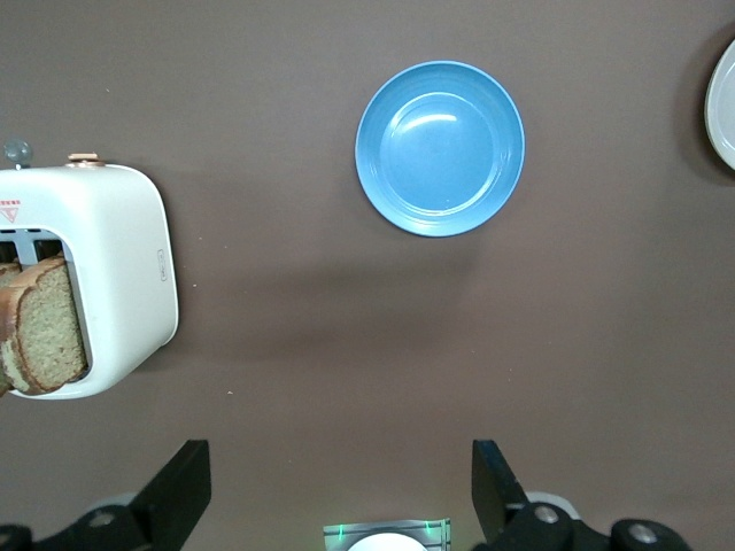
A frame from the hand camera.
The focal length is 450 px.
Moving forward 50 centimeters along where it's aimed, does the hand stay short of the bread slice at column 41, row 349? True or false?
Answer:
false
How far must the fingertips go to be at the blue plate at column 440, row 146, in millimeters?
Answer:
about 444 millimeters
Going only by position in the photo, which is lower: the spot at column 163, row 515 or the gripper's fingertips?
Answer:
the spot at column 163, row 515
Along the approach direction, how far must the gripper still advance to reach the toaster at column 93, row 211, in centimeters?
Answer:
about 25.4 centimeters
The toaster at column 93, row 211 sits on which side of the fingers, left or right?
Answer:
left
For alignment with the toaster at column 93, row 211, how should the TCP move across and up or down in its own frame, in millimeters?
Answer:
247 millimeters to the left, then 104 millimeters up
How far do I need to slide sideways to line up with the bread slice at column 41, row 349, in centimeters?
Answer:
27.0 centimeters to the left
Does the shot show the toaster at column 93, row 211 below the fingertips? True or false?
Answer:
false
